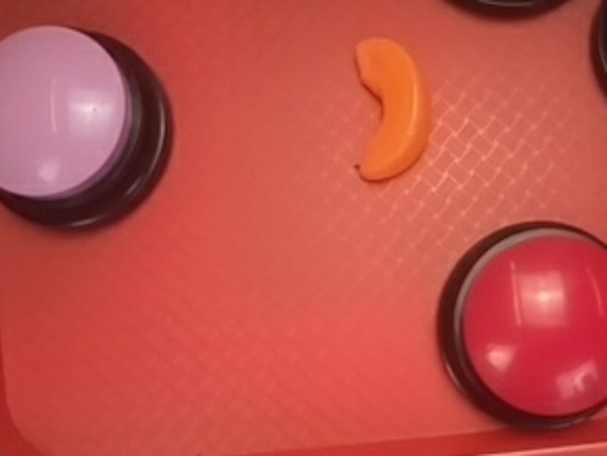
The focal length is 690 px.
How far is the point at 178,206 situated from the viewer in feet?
1.115

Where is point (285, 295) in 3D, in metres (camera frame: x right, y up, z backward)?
(-0.009, -0.031, -0.326)

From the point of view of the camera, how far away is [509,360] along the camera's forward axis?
0.279 m

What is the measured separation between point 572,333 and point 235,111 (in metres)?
0.186

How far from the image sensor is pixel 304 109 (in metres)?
0.340

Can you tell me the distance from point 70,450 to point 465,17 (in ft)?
0.902

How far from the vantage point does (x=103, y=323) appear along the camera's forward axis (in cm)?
33.5

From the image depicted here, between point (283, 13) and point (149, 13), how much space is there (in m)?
0.064

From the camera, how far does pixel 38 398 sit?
33.3 centimetres

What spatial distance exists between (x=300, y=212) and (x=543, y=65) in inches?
5.22

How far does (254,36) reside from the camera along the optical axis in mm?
349

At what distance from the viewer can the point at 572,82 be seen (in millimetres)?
321

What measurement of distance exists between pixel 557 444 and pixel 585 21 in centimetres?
19.7

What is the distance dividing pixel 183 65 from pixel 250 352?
13.9 cm

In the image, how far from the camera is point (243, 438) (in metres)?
0.317

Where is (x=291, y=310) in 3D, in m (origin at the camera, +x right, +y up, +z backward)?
(-0.006, -0.038, -0.324)

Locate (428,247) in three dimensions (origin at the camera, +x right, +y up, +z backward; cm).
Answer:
(5.7, -0.8, -32.0)

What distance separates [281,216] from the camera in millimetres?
332
